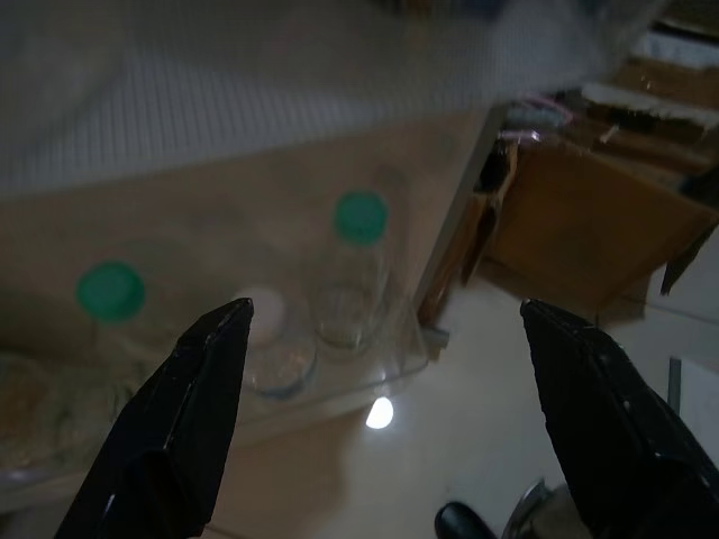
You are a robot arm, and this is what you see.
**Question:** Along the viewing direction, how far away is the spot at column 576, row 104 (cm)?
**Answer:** approx. 56.3 cm

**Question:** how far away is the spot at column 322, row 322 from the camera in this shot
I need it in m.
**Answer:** approx. 0.264 m

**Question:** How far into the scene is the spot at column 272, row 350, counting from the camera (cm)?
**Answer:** approx. 22.7 cm

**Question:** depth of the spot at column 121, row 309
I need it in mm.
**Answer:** approx. 187 mm

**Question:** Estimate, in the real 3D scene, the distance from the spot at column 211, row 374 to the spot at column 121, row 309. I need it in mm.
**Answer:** approx. 129 mm

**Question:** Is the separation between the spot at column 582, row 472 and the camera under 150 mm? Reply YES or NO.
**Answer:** YES

